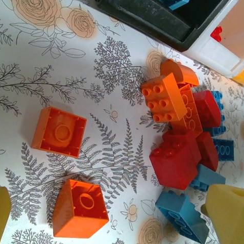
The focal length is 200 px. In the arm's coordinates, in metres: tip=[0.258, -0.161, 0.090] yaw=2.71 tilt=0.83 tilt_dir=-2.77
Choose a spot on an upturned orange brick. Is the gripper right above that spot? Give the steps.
Upturned orange brick: at (80, 208)
Going straight down, the gripper lands at: (48, 175)
Error right in the picture ≈ 0.015 m
Error up in the picture ≈ -0.024 m
Picture right, in the arm's axes = (cos(yaw), sin(yaw)) = (cos(2.71), sin(2.71)) = (-0.908, 0.418)
Picture up, in the arm's axes = (-sin(yaw), cos(yaw)) = (-0.418, -0.908)
Move = error right × picture right + error up × picture up = 0.015 × (-0.908, 0.418) + (-0.024) × (-0.418, -0.908) = (-0.004, 0.028) m
Goal = tip + move = (0.258, -0.161) + (-0.004, 0.028) = (0.254, -0.133) m
Length of the move = √((-0.004)² + 0.028²) = 0.028 m
Lined up (within 0.02 m)? 0.028 ≥ 0.02, so no
